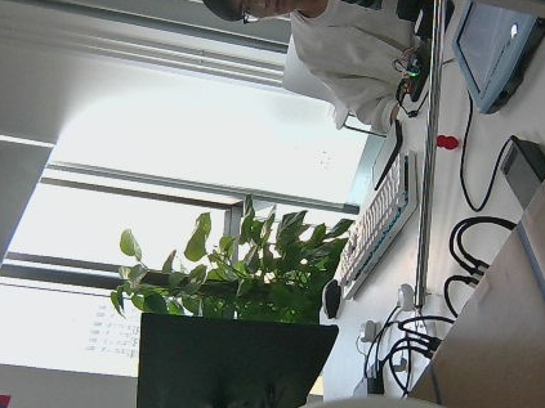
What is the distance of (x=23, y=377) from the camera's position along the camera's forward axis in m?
2.603

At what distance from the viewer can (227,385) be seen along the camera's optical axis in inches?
41.78

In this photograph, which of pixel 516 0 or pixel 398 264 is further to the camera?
pixel 398 264

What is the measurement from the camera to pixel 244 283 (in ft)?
9.946

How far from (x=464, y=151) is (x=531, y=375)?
1.502 ft

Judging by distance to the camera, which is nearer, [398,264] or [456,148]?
[456,148]

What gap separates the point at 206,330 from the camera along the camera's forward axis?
37.28 inches

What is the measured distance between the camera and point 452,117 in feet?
3.183

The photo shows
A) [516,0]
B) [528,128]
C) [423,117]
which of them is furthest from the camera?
[423,117]

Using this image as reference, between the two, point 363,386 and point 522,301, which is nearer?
point 522,301

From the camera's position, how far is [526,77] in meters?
0.754

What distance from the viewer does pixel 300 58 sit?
1630 mm

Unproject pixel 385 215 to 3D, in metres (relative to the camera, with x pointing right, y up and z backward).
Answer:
(0.218, -0.022, -1.142)

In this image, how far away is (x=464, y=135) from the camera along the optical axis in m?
0.912

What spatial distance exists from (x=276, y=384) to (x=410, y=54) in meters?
0.683

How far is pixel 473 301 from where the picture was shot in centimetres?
64.7

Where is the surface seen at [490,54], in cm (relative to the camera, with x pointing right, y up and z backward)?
(29.5, 20.3, -80.4)

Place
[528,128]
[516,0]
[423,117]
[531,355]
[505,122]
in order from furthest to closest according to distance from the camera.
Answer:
[423,117] → [505,122] → [528,128] → [531,355] → [516,0]

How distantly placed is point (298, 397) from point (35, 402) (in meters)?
1.819

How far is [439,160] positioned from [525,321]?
49.7cm

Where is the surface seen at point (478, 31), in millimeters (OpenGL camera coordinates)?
(297, 249, -857)

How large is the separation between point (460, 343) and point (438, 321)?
0.511 ft

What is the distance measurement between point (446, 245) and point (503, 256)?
0.330 m
